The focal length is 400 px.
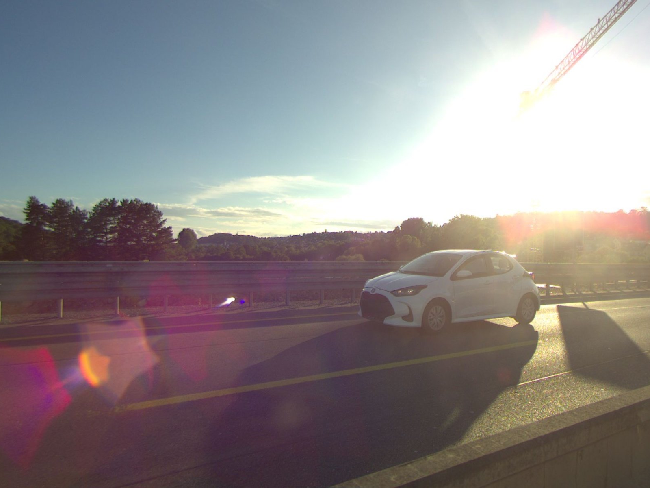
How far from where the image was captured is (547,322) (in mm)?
8070

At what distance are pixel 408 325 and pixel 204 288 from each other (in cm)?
491

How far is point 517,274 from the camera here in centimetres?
816

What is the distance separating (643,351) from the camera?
594 cm

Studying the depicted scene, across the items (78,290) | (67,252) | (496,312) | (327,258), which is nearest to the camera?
(496,312)

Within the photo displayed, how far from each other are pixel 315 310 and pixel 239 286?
2.12 meters

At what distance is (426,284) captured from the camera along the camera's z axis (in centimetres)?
739

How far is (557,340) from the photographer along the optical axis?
20.6 ft

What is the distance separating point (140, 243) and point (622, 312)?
8143 cm

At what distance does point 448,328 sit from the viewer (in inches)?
288

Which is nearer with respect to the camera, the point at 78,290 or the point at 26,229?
the point at 78,290

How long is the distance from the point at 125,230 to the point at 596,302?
81.2m

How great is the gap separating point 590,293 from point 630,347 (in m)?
8.66

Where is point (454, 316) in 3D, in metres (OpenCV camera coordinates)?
(2.37, 1.27, 7.20)

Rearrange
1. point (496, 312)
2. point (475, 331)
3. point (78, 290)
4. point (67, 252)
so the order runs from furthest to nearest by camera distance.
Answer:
point (67, 252) → point (78, 290) → point (496, 312) → point (475, 331)

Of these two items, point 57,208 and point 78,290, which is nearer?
point 78,290

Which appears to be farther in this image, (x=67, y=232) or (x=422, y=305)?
(x=67, y=232)

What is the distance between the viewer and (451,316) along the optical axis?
7.22 metres

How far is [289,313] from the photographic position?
8.66 m

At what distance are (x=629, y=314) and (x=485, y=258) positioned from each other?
448 cm

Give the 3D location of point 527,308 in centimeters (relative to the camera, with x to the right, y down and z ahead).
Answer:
(424, 129, 821)

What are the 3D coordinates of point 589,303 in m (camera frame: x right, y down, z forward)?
(7.45, 1.61, 10.97)

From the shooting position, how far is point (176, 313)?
8.63 meters
